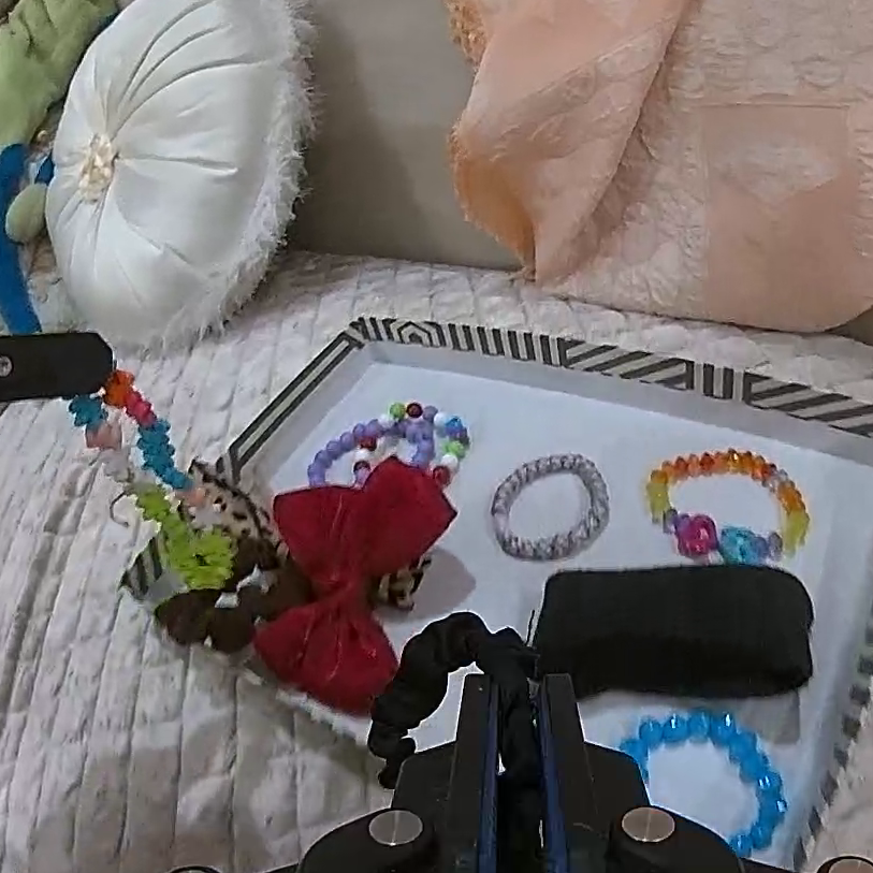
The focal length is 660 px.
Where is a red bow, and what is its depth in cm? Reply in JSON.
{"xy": [344, 538], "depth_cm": 27.6}
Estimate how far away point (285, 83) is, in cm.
42.2
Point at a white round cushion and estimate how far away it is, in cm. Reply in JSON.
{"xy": [188, 112], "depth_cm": 40.9}
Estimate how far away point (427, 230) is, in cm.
54.5
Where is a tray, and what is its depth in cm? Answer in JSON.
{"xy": [528, 393], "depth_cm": 37.4}
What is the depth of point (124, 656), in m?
0.315
